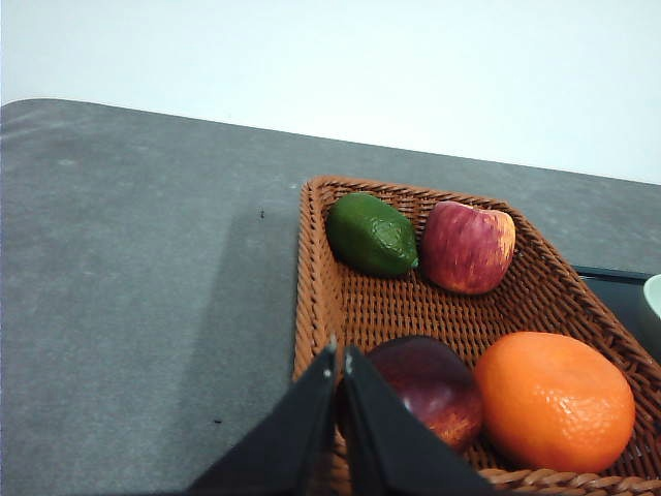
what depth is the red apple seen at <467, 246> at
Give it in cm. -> 34.3 centimeters
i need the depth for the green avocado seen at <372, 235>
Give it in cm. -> 35.7 centimeters
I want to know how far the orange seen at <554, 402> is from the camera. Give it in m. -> 0.215 meters
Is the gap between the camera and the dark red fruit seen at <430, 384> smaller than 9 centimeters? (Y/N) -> N
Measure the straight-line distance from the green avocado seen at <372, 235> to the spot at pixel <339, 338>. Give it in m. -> 0.092 meters
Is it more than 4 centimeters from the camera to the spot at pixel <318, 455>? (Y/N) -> Y
